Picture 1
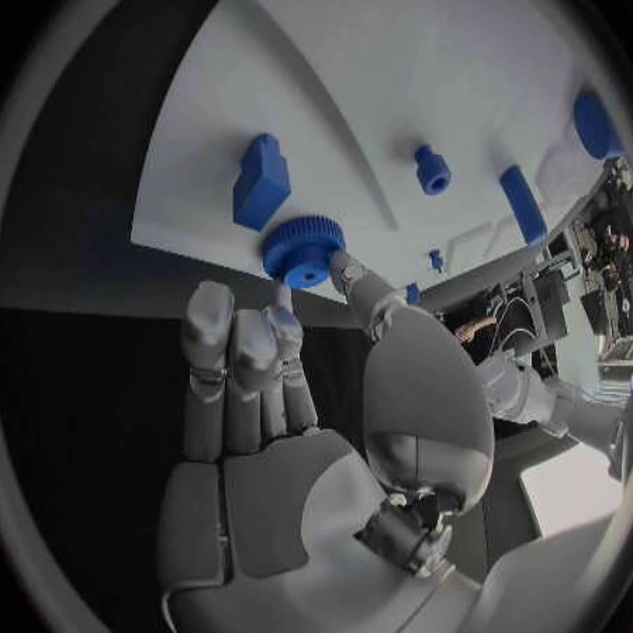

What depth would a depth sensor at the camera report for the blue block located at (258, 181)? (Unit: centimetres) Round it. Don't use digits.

Five centimetres.

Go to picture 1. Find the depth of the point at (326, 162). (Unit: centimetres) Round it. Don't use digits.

Eight centimetres.

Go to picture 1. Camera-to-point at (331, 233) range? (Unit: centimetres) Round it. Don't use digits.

Eleven centimetres.

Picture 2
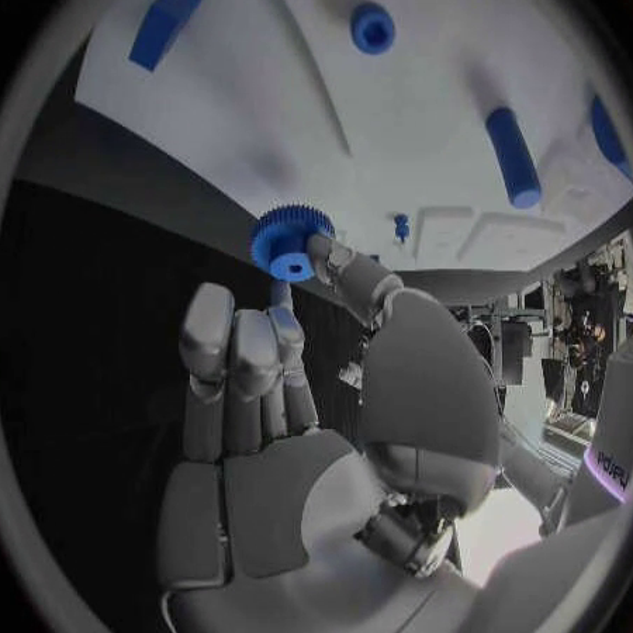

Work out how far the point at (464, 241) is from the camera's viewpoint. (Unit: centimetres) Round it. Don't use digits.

Eighteen centimetres.

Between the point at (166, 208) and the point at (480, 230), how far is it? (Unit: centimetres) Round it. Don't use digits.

Thirty-four centimetres.

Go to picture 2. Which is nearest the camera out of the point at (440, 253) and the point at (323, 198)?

The point at (323, 198).

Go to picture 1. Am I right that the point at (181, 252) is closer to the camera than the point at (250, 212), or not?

No.

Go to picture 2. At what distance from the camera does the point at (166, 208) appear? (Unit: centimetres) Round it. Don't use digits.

Sixteen centimetres.

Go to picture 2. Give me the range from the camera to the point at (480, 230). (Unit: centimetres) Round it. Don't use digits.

Fifteen centimetres.

